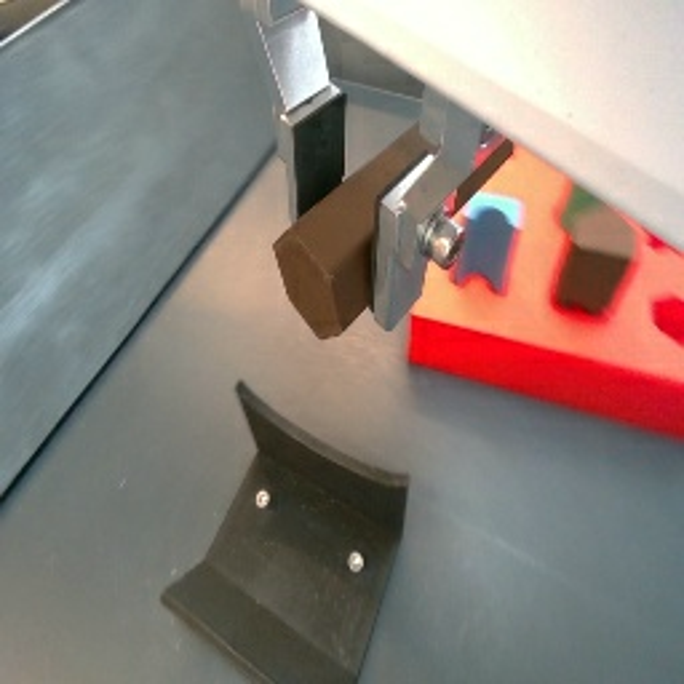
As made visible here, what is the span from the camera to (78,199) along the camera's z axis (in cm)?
38.5

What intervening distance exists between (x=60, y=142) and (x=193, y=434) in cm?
24.4

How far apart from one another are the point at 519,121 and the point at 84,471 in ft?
1.220

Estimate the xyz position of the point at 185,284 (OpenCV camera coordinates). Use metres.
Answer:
(-0.152, -0.044, 0.426)

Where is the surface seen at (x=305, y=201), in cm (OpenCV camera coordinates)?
(-1.0, -3.7, 14.5)

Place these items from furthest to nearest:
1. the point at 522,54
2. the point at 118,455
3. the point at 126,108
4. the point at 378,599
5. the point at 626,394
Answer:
1. the point at 126,108
2. the point at 118,455
3. the point at 626,394
4. the point at 378,599
5. the point at 522,54

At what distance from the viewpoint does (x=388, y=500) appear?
10.14 inches

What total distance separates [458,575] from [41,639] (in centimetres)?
28.4

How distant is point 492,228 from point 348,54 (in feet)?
1.194

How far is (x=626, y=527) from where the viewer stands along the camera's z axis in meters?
0.284

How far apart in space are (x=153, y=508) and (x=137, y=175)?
0.252 metres

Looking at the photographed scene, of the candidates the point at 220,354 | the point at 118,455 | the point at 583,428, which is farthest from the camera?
the point at 220,354

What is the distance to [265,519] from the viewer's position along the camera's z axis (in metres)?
0.300

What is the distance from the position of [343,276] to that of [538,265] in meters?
0.267

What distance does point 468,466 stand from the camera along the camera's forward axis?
313 millimetres

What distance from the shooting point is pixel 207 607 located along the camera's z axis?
25.4 centimetres

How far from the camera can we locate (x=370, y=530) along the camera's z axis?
0.952 ft

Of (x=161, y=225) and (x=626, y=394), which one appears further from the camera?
(x=161, y=225)

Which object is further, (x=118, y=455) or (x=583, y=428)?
(x=118, y=455)

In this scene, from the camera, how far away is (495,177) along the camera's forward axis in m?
0.389

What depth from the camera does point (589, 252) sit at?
0.274m

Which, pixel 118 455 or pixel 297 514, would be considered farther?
pixel 118 455

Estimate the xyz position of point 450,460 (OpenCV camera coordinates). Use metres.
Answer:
(0.088, 0.068, 0.316)
